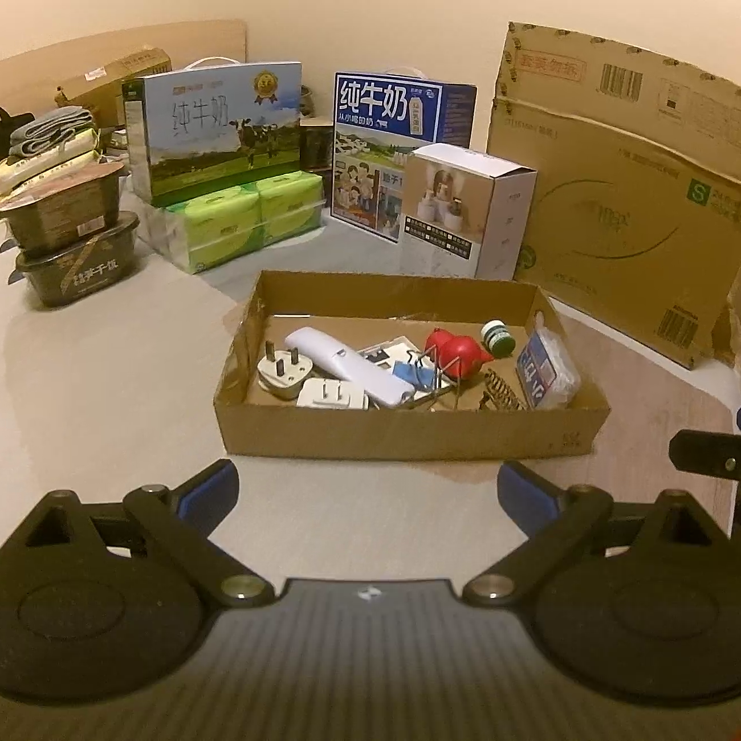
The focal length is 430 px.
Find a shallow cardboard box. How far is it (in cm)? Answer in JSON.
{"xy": [362, 309], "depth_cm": 50.6}
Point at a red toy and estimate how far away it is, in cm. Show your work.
Position in the image: (460, 348)
Edge pixels: (440, 367), (471, 337)
Size in pixels = √((471 − 440)² + (367 − 337)²) = 43 px
Physical size ≈ 4.4 cm
Depth = focal length × physical size ÷ size in pixels = 430 × 4.4 ÷ 43 = 44.0 cm
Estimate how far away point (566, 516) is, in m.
0.08
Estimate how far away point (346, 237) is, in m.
0.70
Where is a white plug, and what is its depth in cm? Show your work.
Position in the image: (321, 392)
Edge pixels: (300, 391), (367, 396)
Size in pixels = √((367 − 300)² + (396 − 391)²) = 67 px
Physical size ≈ 5.9 cm
Depth = focal length × physical size ÷ size in pixels = 430 × 5.9 ÷ 67 = 37.9 cm
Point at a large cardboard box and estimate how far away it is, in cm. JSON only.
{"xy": [647, 150], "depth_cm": 39.8}
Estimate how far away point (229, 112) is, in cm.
53.7
